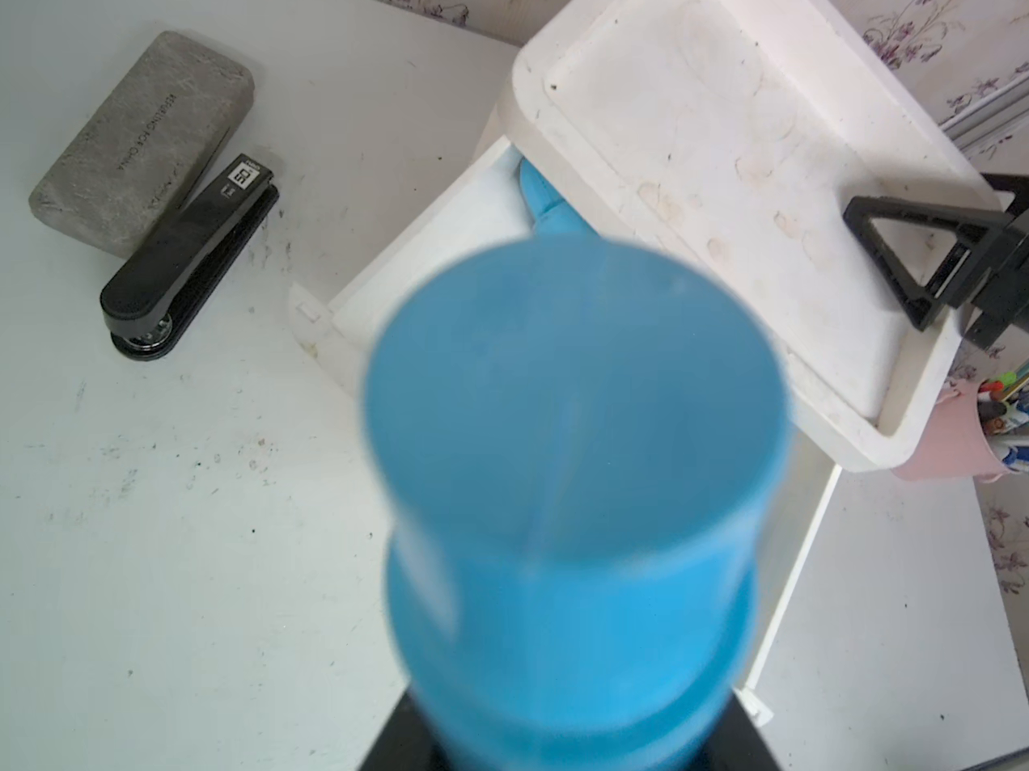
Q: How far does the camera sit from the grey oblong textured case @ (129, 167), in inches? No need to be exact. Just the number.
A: 14
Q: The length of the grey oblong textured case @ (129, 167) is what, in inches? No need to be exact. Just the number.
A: 6
